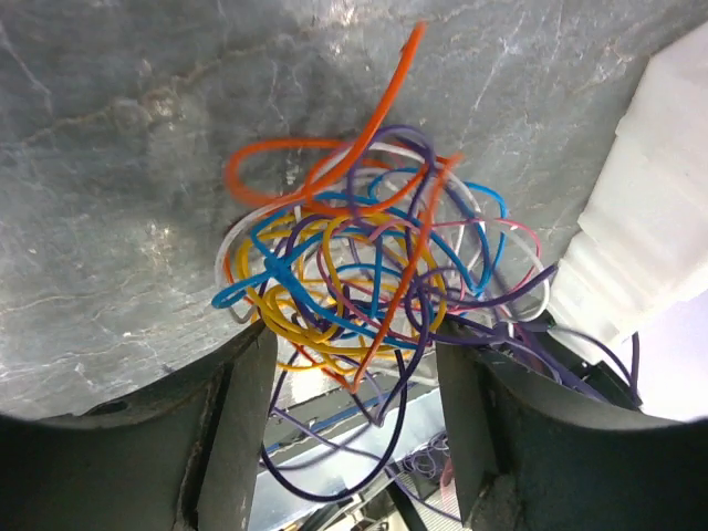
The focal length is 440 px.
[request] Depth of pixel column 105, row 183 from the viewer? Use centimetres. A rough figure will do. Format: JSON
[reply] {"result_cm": 10}
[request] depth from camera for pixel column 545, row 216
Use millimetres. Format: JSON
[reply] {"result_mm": 271}
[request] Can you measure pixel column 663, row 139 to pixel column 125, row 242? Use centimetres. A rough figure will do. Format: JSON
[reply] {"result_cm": 23}
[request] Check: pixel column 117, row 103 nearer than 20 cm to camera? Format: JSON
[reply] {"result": true}
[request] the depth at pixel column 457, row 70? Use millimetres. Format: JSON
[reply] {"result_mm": 134}
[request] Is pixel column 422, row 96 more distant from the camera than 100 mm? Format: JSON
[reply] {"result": true}
